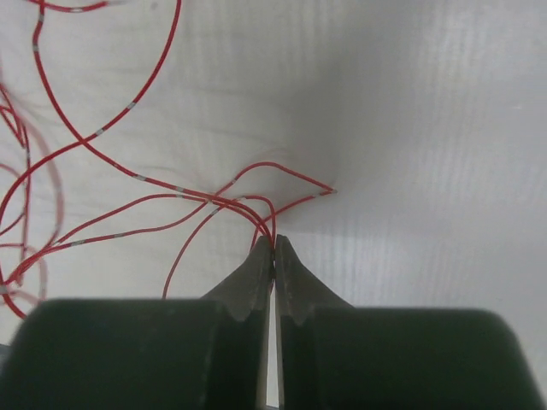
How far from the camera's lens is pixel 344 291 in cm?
16.9

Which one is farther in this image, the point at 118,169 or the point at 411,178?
the point at 118,169

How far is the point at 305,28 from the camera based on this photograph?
0.114 metres

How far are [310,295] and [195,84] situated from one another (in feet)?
0.317

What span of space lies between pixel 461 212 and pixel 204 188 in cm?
11.2

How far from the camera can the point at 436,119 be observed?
0.118m

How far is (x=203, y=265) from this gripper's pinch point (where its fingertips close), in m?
0.053

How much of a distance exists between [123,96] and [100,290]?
0.139 metres

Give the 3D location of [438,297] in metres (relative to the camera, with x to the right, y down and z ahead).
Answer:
(0.078, 0.042, 0.157)

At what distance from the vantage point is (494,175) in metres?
0.123

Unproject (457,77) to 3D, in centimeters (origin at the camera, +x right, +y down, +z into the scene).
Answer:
(6.1, -4.4, 11.0)

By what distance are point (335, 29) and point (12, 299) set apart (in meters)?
0.297

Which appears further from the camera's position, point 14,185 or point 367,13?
point 14,185

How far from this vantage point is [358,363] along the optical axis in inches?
1.20

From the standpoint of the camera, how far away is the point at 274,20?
0.115m

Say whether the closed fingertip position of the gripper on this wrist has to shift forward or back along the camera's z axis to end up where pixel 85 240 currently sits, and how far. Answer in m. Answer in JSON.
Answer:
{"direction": "forward", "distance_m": 0.050}

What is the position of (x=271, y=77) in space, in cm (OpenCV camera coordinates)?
(-0.1, -5.0, 12.5)

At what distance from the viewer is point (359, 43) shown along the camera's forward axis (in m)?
0.112

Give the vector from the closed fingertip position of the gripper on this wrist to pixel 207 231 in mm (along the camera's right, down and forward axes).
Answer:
(-33, -6, 22)

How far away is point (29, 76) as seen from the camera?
151 mm

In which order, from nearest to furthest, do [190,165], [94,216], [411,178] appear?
1. [411,178]
2. [190,165]
3. [94,216]

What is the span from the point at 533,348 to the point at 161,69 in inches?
8.31

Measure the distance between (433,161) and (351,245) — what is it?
51 millimetres

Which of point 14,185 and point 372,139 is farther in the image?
point 14,185

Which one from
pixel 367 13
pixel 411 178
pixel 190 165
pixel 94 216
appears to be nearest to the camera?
pixel 367 13

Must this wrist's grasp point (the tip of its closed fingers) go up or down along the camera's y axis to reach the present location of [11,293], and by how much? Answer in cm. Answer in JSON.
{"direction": "down", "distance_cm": 4.6}

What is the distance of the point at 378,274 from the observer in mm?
158
